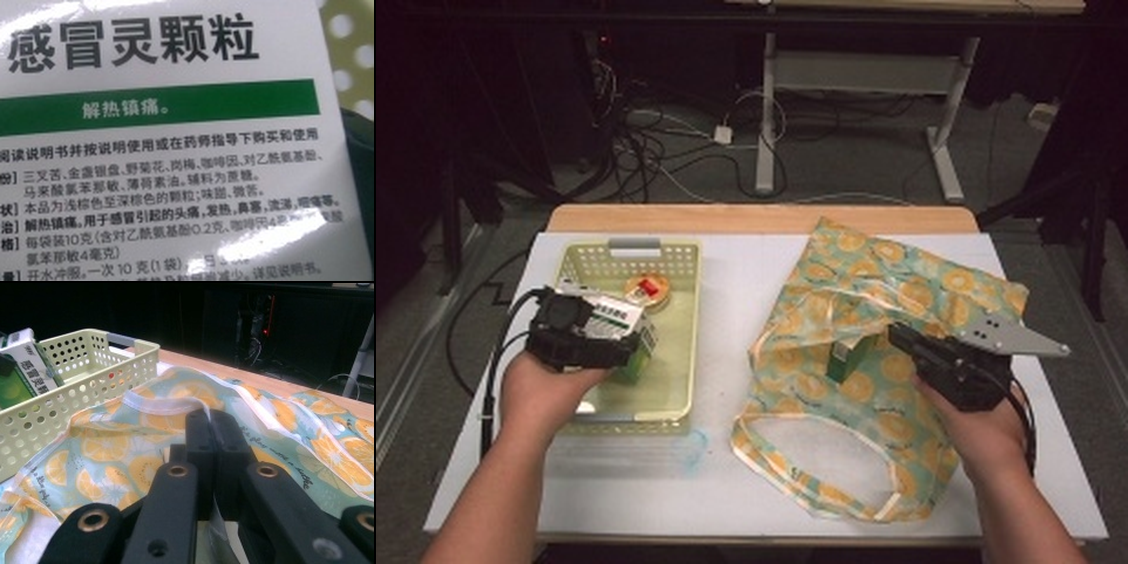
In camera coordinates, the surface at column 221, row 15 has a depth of 7.8 centimeters.
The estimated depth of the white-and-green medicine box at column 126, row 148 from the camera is 6.8 centimeters.
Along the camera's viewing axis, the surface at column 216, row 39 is 7.6 centimeters out.
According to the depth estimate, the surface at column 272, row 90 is 7.8 centimeters from the camera.
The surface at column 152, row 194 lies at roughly 6.8 centimeters from the camera.
